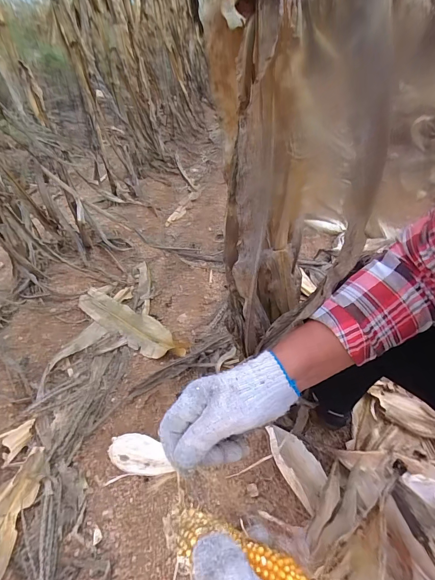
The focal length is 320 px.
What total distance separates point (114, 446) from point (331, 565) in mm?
441

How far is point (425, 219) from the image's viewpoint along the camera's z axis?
0.33 m

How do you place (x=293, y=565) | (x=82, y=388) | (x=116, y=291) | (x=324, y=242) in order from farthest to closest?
(x=324, y=242), (x=116, y=291), (x=82, y=388), (x=293, y=565)

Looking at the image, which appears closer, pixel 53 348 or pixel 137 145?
pixel 53 348

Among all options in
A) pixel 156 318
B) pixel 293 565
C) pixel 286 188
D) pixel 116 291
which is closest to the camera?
pixel 293 565

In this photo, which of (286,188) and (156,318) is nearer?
(286,188)

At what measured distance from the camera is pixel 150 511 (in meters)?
0.60

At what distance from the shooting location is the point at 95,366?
3.131 feet

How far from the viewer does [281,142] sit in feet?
0.96

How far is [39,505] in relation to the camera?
675 mm

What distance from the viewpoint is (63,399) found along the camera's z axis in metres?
0.87

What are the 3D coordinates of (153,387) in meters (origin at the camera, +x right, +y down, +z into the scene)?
(-0.158, 0.241, 0.803)

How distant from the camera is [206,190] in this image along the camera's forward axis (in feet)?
5.76

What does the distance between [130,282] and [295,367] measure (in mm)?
1014

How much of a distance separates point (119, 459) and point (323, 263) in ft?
2.82

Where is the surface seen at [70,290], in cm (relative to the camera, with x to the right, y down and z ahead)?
(-51.8, 0.1, 113.9)

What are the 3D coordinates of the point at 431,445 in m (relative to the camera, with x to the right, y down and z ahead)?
(0.461, 0.336, 0.696)

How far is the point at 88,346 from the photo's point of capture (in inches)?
39.51

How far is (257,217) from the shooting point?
1.017 ft

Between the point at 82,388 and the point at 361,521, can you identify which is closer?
the point at 361,521

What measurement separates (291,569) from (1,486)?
75.0cm

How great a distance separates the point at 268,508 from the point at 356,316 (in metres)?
0.47

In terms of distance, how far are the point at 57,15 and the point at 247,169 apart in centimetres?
142.5
